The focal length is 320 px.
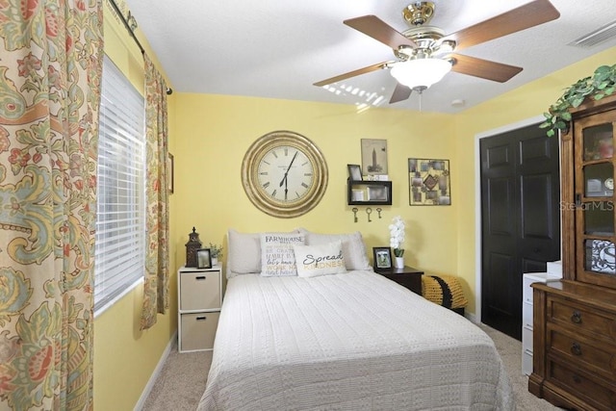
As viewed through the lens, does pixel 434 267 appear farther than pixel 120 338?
Yes

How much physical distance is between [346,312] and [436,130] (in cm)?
289

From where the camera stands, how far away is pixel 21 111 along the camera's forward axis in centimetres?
76

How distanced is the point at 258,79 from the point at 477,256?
304 cm

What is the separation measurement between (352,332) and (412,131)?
2.91 m

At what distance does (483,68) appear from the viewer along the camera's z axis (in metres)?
1.94

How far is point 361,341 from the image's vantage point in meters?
1.52

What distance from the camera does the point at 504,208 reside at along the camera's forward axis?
3293 mm

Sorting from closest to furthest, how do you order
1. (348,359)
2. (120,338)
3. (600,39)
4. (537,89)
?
(348,359)
(120,338)
(600,39)
(537,89)

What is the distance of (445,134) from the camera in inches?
156

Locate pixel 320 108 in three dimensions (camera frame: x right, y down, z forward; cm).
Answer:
(14, -109, 359)

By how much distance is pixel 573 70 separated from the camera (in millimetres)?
2602

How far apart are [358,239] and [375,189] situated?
0.70 meters

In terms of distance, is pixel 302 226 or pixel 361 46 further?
pixel 302 226

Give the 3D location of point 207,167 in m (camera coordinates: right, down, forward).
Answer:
(-1.05, -0.39, 3.34)

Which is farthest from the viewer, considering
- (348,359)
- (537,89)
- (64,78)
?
(537,89)

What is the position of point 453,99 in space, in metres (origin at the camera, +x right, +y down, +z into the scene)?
(1.57, -1.14, 3.44)

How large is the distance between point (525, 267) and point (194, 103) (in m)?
3.65

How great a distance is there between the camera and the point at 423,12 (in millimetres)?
1773

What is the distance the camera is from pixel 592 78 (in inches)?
80.3

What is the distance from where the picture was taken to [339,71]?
271 cm

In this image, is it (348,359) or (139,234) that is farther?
(139,234)

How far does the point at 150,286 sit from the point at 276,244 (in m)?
1.24
